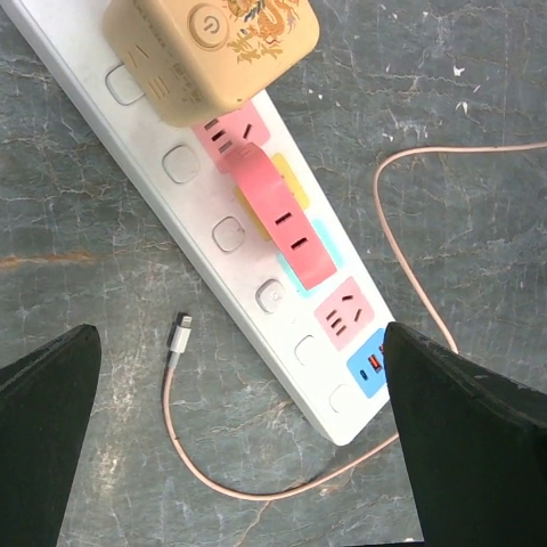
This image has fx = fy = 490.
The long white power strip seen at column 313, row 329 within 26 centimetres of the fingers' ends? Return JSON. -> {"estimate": true}
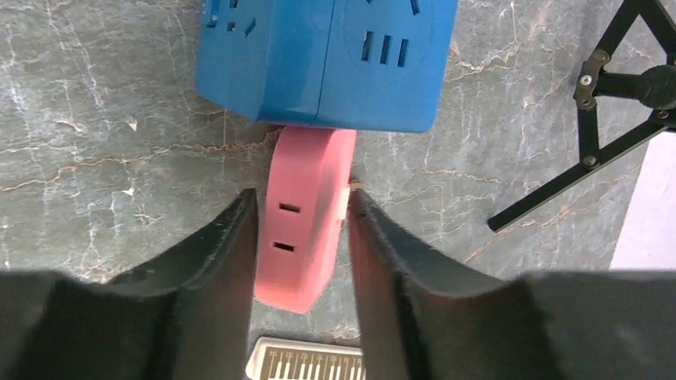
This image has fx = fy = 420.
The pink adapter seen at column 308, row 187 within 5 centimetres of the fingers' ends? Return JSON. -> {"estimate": true}
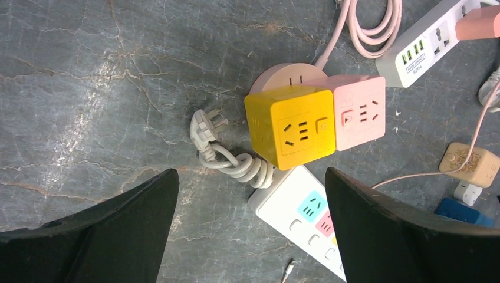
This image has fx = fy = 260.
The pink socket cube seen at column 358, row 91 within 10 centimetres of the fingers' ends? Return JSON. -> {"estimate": false}
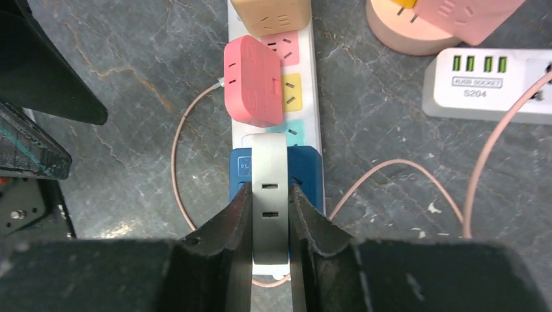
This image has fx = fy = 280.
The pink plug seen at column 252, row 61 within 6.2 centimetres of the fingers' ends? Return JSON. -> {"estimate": false}
